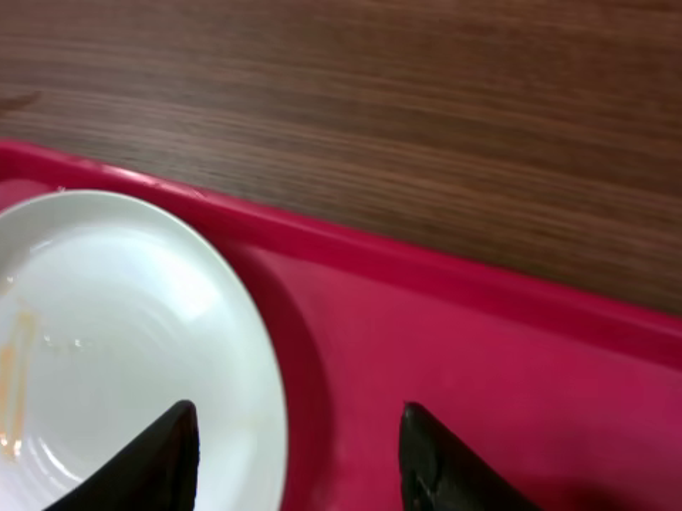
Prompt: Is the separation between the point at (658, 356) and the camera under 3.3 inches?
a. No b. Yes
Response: a. No

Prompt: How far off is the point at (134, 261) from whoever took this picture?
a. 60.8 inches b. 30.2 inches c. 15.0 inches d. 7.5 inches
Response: d. 7.5 inches

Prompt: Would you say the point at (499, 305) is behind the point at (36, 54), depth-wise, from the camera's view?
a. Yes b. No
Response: b. No

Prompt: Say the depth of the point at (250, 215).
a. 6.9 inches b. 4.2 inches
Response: a. 6.9 inches

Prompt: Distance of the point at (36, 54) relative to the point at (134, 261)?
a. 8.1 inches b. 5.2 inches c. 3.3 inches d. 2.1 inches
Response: b. 5.2 inches

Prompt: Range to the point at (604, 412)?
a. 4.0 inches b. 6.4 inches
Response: b. 6.4 inches

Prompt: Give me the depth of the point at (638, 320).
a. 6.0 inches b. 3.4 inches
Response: a. 6.0 inches

